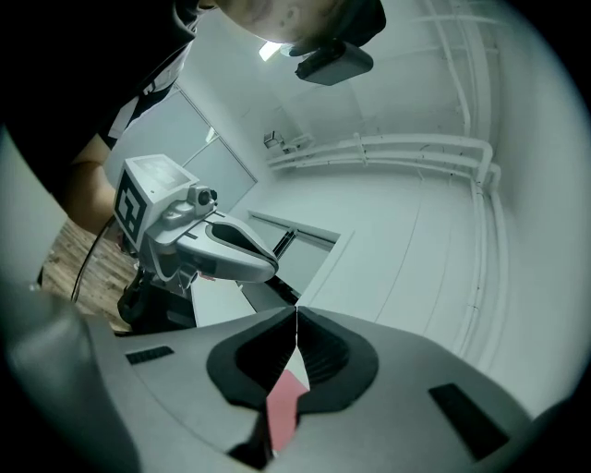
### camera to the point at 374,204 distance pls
roughly 1.31 metres

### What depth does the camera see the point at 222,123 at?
roughly 2.06 metres

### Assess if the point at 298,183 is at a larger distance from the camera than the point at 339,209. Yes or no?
yes

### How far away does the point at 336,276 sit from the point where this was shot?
roughly 1.07 metres

